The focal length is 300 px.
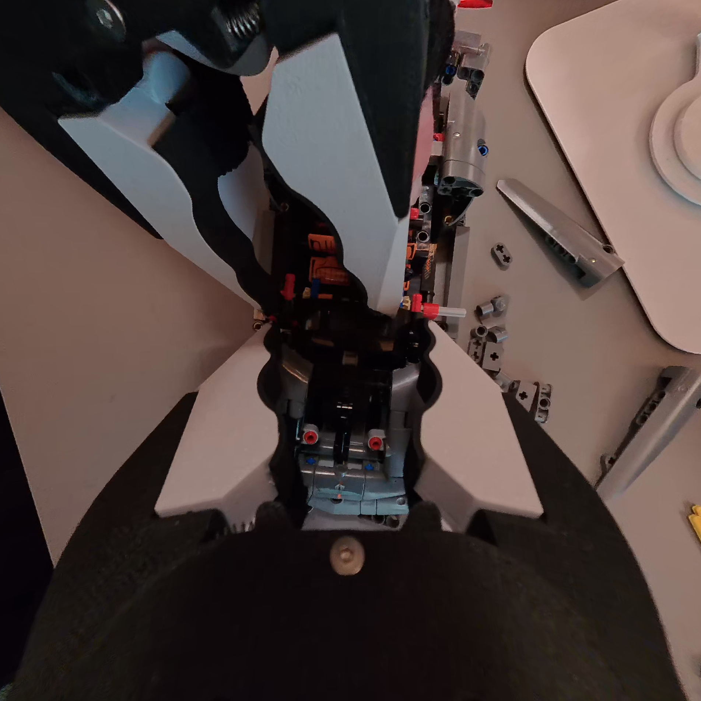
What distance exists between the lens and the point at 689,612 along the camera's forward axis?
0.541 ft

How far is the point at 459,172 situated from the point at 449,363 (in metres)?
0.10

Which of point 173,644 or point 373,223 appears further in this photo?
point 373,223

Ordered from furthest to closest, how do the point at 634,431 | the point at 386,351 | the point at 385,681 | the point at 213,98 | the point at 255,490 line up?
the point at 634,431
the point at 386,351
the point at 213,98
the point at 255,490
the point at 385,681

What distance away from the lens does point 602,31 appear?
19.2cm

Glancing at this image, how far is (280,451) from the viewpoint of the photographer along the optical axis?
0.07m

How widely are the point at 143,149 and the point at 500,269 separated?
0.18 meters

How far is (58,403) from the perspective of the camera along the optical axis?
18.6 cm

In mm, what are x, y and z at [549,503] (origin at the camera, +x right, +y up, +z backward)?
(41, -32, -61)

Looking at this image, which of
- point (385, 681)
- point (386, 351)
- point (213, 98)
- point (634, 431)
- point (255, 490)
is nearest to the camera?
point (385, 681)

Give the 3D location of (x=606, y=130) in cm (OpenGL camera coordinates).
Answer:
(16.2, 13.9, -18.6)

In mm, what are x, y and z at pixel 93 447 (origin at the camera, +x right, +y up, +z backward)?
(-158, -60, -183)

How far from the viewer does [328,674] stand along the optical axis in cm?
3.8

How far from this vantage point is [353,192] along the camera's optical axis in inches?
2.97

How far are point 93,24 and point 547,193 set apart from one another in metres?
0.22

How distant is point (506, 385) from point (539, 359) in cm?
2.7

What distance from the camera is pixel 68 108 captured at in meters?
0.07

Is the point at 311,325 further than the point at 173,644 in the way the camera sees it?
Yes

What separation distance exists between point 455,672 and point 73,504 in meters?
0.24

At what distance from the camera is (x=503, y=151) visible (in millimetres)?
191

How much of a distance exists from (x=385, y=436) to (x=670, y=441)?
0.17m

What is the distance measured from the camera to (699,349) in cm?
17.4
